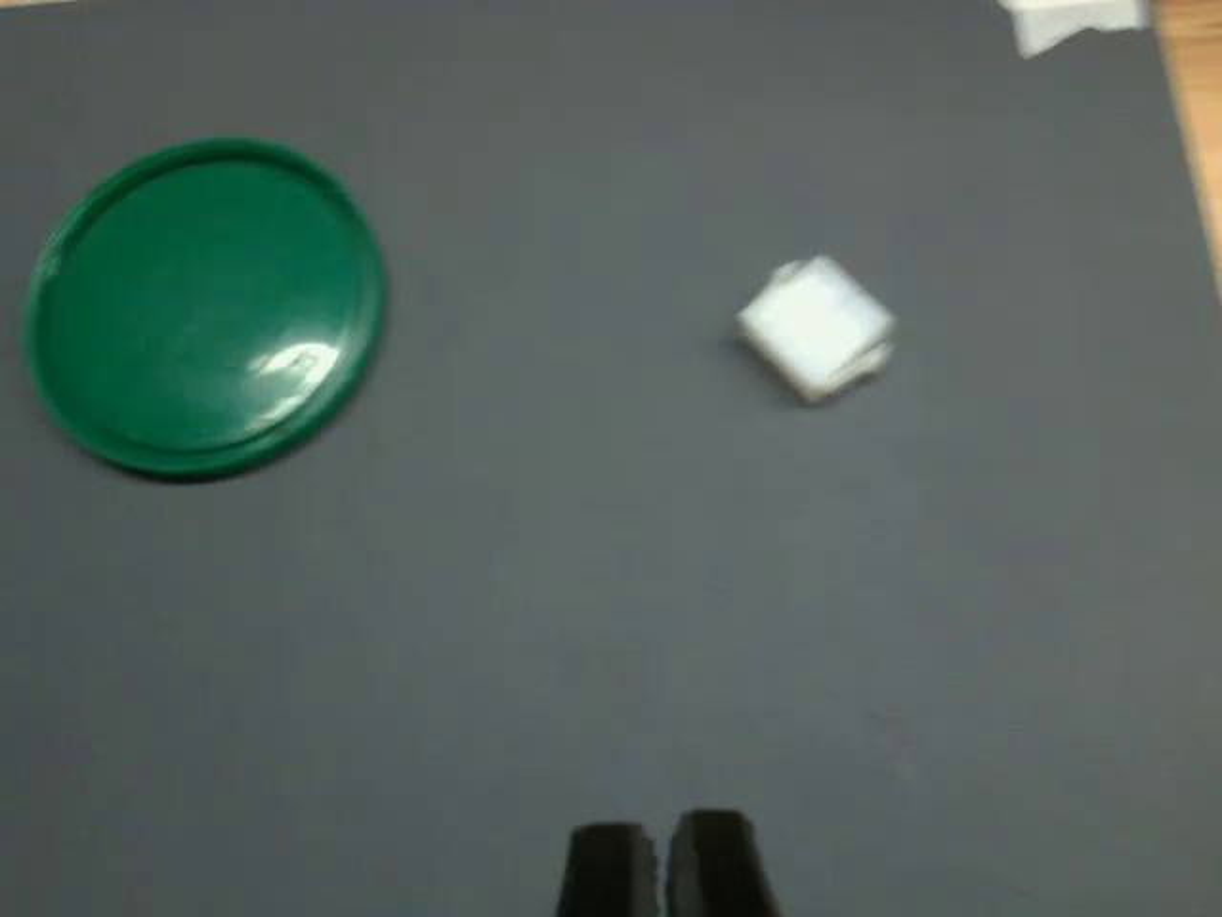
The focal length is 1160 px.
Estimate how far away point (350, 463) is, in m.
0.274
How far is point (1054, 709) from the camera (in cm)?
24.1
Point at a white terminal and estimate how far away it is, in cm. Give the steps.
Pixel: (816, 327)
Edge pixels: (777, 371), (860, 287)
Size in the image = √((860 - 777)² + (371 - 287)²) = 118 px
True size ≈ 2.7 cm
Depth = focal length · true size / size in the image = 1160 · 2.7 / 118 = 26.5 cm
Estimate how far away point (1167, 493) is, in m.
0.253
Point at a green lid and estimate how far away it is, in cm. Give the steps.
Pixel: (207, 304)
Edge pixels: (50, 413), (356, 209)
Size in the image = √((356 - 50)² + (413 - 209)²) = 368 px
True size ≈ 8.8 cm
Depth = focal length · true size / size in the image = 1160 · 8.8 / 368 = 27.7 cm
